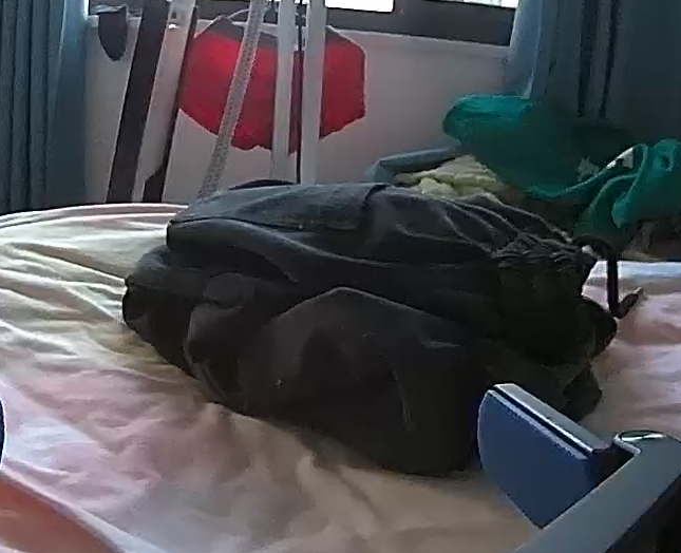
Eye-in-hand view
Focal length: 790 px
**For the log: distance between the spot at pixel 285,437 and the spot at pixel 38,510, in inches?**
6.9 inches

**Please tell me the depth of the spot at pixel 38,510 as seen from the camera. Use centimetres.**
35.8 centimetres

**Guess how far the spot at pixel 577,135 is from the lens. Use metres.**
1.860 metres

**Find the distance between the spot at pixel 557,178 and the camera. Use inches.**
69.4 inches

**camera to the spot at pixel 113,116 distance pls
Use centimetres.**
202.0 centimetres

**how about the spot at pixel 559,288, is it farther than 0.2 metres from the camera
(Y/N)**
Y

